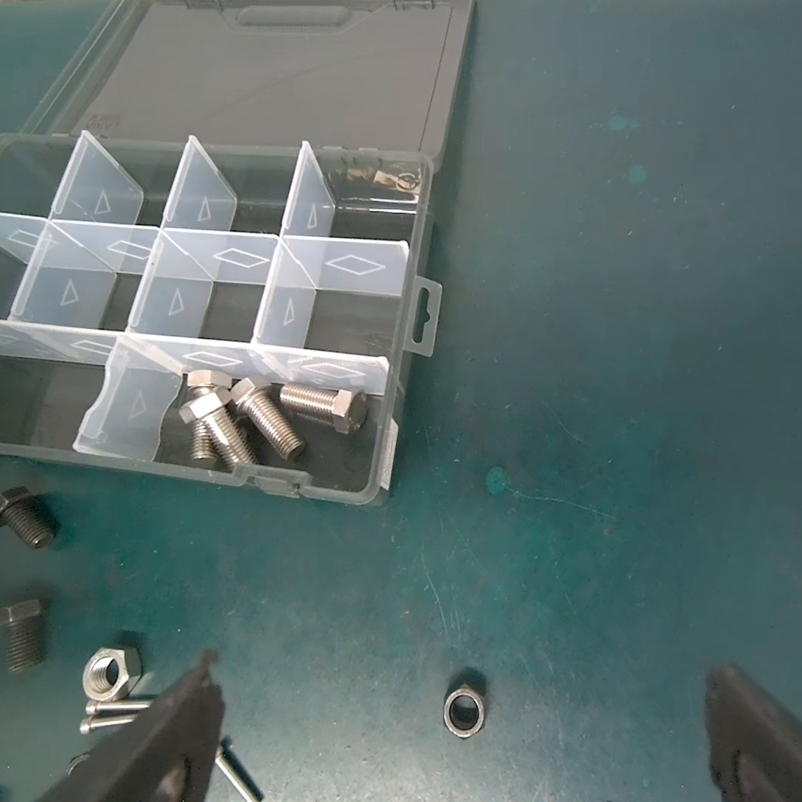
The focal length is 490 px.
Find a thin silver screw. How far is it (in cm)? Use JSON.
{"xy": [254, 404], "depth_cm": 29.1}
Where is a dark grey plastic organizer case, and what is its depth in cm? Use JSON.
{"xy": [185, 217], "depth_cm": 30.6}
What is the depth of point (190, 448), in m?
0.306
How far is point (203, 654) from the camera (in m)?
0.277
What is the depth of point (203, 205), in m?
0.321
